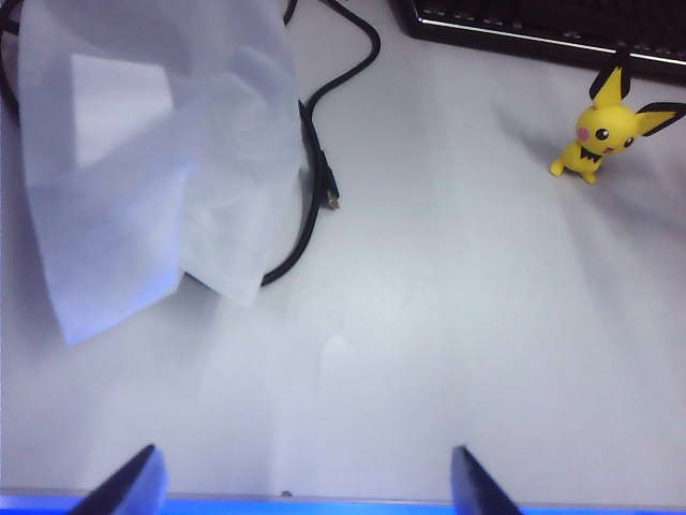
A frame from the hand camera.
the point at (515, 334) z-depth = 0.224 m
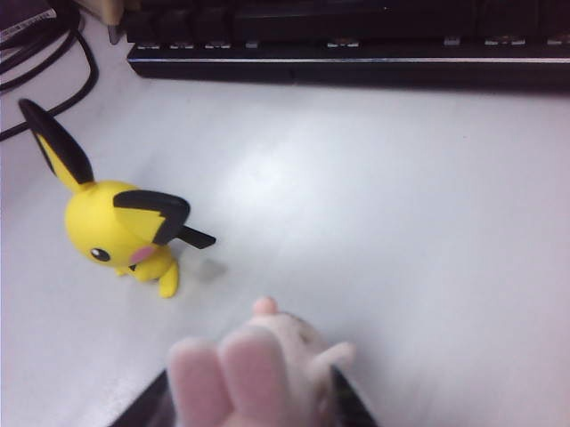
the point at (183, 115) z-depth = 0.225 m
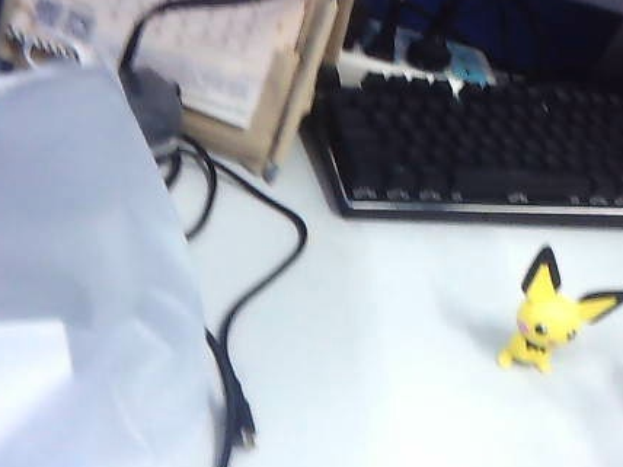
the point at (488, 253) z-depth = 0.441 m
